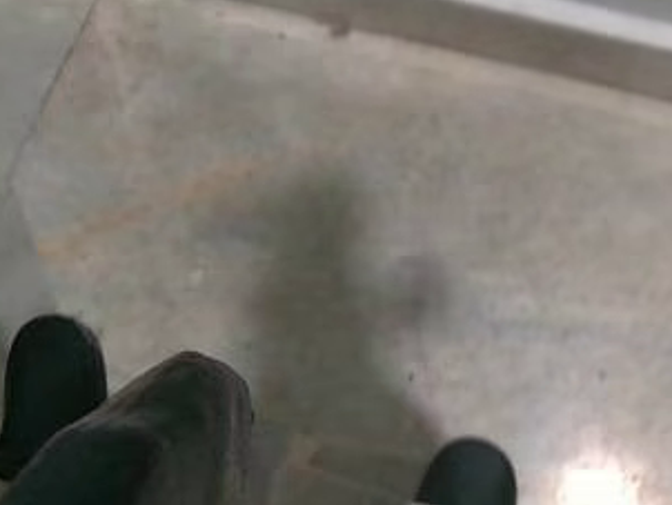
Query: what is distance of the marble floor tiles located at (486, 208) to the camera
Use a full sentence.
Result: The image puts the marble floor tiles located at (486, 208) at a depth of 62.9 centimetres.
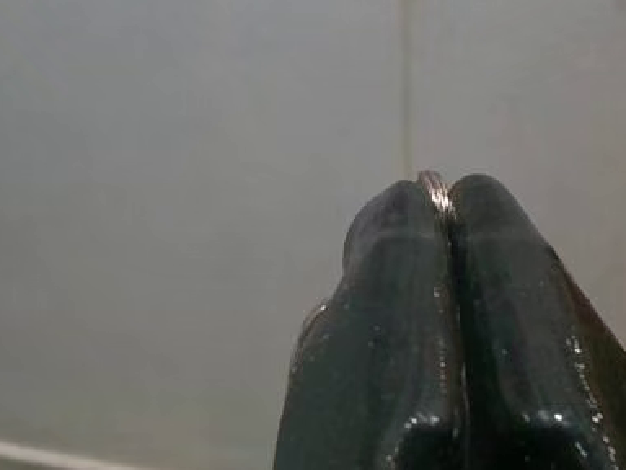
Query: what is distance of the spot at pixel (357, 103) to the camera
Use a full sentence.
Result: The image puts the spot at pixel (357, 103) at a depth of 60.8 centimetres.
